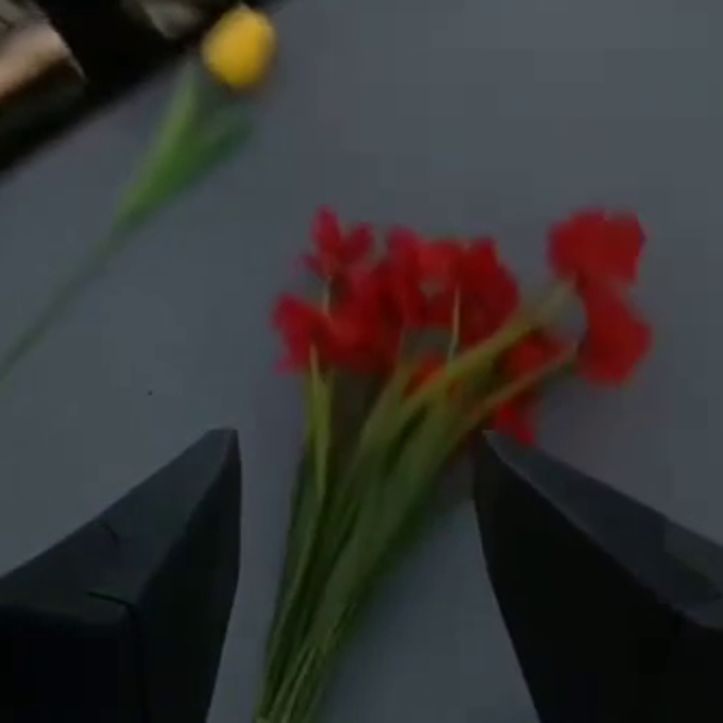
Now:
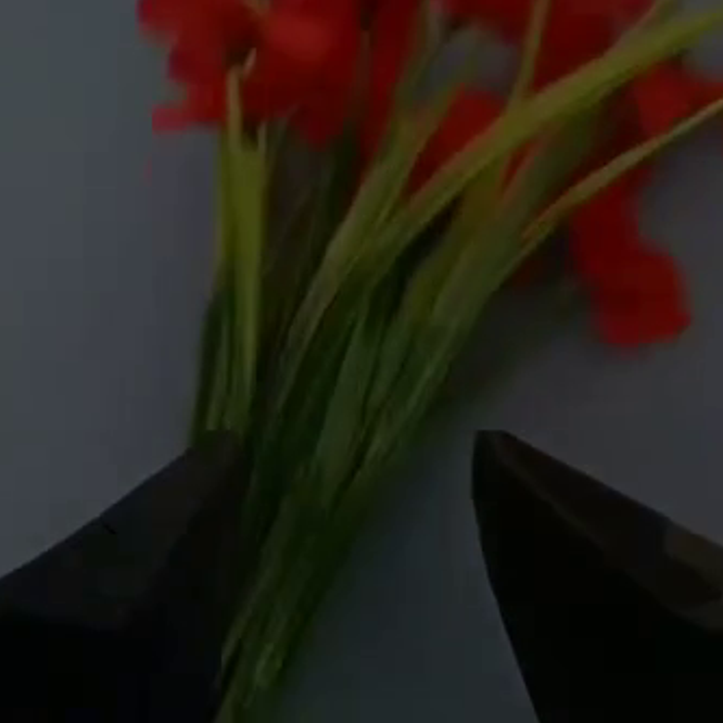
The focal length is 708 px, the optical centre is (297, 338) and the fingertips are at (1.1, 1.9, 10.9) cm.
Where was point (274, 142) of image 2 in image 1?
[341, 376]
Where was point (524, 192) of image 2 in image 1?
[458, 404]
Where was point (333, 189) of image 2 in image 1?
[364, 405]
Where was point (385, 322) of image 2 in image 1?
[387, 473]
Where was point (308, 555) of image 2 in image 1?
[342, 617]
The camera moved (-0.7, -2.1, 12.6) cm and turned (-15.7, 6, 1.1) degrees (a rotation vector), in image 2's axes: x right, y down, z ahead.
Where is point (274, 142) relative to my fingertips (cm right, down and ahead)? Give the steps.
In image 1: (341, 376)
Lens distortion: small
Corrected for the turn = (341, 376) rotated by (15.7, -6, -1.1) degrees = (265, 179)
Disparity in y = 179 - 142 = 37 px
Pixels from centre = 179 - 338 = -159 px
Depth = (focal length · move down - pixels from centre · move ahead) / disparity = (708 · (-2.1) - (-159) · 12.6) / 37 = (-1486.8 - (-2003.4)) / 37 = 516.6 / 37 = 14.0 cm
Right of the camera = (x - centre x) · depth / focal length = (274 - 297) · 14.0 / 708 = -0.5 cm
Down from the camera = (y - centre y) · depth / focal length = (142 - 338) · 14.0 / 708 = -3.9 cm
Offset = (right, down, depth) - fingertips = (-0.5, -3.9, 14.0) - (1.1, 1.9, 10.9) = (-1.6, -5.8, 3.1) cm
Would closing now pinch that exact spot? no
